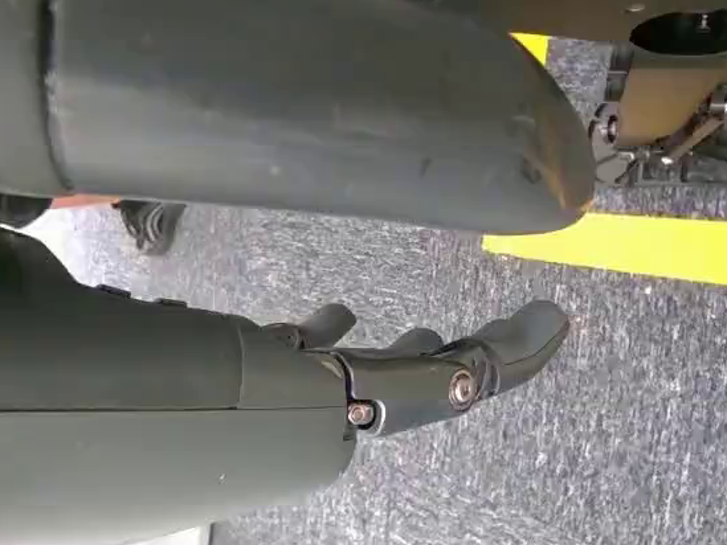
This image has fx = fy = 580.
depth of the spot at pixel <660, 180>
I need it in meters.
0.561 meters
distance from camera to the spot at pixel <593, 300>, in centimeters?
62.9 centimeters
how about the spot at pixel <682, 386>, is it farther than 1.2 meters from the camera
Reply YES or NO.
NO
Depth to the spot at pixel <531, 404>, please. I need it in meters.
0.682 meters
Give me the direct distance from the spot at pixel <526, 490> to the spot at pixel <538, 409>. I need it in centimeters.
10.1 centimeters
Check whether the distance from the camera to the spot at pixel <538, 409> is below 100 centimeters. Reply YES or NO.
YES
